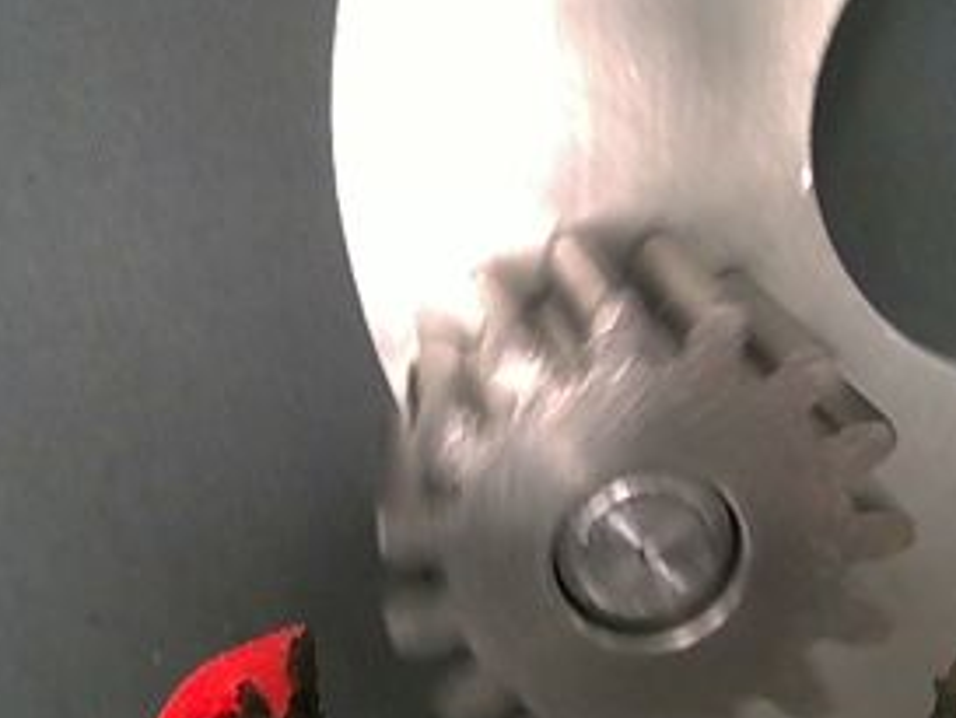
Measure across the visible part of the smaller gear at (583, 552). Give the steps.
Physical span ≈ 3.8 cm
Endpoints: (452, 662), (823, 352)
Span in pixels = √((823 - 452)² + (662 - 352)²) = 483 px
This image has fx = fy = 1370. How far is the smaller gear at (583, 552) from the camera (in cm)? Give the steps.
Depth = focal length · physical span / span in pixels = 1370 · 3.8 / 483 = 10.8 cm
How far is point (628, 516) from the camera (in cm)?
10.4
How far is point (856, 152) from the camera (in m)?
0.14
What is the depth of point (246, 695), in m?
0.09
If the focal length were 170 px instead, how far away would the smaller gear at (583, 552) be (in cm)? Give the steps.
Depth = focal length · physical span / span in pixels = 170 · 3.8 / 483 = 1.3 cm
